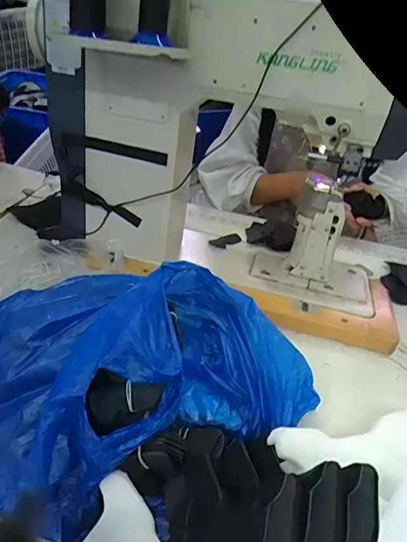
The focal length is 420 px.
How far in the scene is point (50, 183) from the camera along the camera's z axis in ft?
3.189

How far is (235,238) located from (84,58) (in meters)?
0.429

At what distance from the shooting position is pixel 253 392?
21.58 inches

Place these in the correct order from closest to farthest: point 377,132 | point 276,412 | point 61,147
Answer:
point 276,412, point 377,132, point 61,147

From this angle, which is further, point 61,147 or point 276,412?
point 61,147

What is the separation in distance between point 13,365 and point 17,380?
1.9 cm

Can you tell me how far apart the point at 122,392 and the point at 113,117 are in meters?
0.419

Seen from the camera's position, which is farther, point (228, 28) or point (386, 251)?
point (386, 251)

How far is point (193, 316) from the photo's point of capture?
647 mm

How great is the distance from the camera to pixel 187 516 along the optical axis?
0.449m

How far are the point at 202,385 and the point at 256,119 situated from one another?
67.3 centimetres

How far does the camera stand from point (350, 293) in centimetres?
74.1

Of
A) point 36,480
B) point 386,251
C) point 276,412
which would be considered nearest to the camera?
point 36,480

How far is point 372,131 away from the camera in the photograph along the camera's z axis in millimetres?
581

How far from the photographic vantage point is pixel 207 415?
1.774 ft

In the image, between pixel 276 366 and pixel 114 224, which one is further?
pixel 114 224

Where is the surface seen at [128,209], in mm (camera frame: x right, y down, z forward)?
(-128, -105, 709)

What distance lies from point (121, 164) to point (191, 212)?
0.303 metres

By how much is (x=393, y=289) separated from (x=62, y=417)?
2.010 ft

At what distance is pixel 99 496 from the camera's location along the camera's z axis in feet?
1.515

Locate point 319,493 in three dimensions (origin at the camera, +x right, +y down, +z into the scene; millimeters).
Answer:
(95, 184, 352)

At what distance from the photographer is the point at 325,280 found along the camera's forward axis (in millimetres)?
746

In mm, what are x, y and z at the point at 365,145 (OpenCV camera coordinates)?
(224, -174, 597)
